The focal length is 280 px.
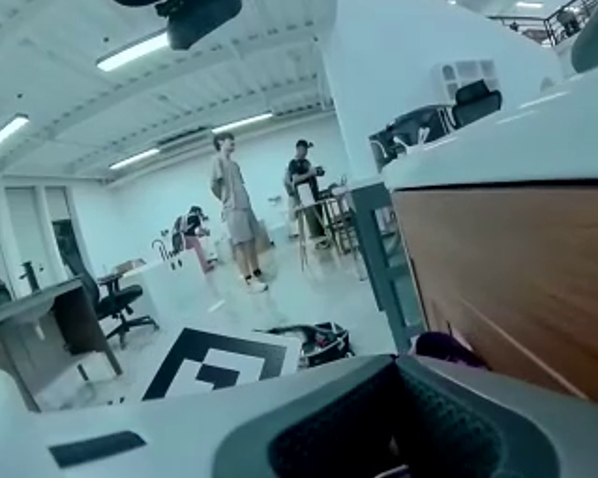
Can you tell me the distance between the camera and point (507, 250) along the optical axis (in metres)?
0.087

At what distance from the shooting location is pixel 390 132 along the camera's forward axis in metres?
2.675

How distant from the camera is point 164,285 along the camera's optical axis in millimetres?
3565

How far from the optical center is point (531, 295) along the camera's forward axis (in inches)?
3.05

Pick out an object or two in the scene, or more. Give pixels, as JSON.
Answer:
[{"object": "purple cloth", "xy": [452, 349]}]

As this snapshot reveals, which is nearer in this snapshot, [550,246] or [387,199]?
[550,246]

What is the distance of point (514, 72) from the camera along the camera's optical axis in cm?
299.5

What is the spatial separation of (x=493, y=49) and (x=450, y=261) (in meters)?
4.841

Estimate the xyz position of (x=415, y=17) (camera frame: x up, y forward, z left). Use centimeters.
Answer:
(309.5, 301.4, -138.8)

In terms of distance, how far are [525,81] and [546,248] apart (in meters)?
5.050

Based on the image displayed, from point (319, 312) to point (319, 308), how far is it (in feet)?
0.183

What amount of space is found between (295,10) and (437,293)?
3.550m

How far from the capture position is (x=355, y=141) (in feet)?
9.533

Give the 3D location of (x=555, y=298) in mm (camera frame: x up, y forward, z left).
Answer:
(-21, 64, -79)

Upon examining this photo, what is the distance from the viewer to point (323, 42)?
109.87 inches

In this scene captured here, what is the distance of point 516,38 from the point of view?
2.971m

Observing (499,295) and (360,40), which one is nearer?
(499,295)

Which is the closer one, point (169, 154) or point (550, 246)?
point (550, 246)
